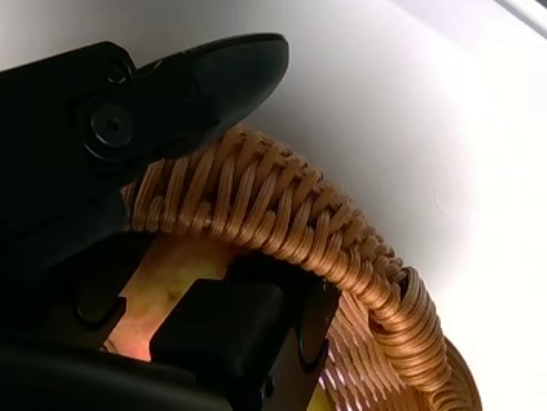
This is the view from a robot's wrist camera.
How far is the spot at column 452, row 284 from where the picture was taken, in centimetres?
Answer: Roughly 26.1cm.
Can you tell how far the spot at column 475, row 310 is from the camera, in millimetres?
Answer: I'd estimate 274mm.
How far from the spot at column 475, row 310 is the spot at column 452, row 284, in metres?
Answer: I get 0.023m.
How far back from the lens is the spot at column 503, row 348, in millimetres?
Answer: Around 296mm.
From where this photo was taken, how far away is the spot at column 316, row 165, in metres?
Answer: 0.216m or so.
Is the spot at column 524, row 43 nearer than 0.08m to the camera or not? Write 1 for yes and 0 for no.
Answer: 0
